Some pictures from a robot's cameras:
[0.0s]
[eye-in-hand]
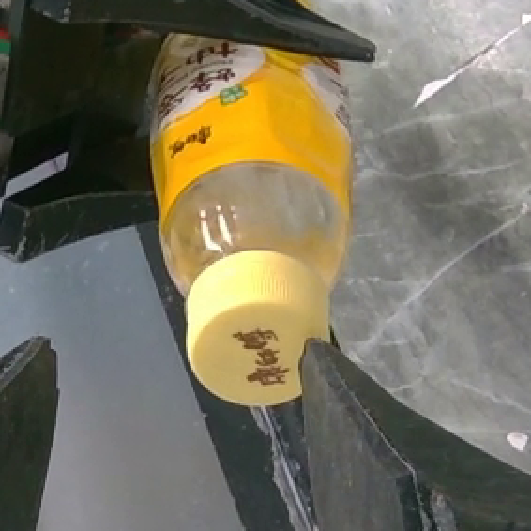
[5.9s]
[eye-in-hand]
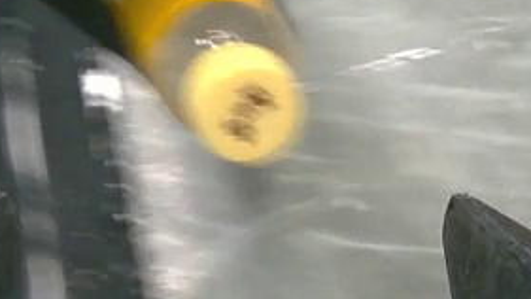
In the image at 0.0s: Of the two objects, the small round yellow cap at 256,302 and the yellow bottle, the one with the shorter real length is the small round yellow cap.
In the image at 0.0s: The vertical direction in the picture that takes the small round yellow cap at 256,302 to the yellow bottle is up.
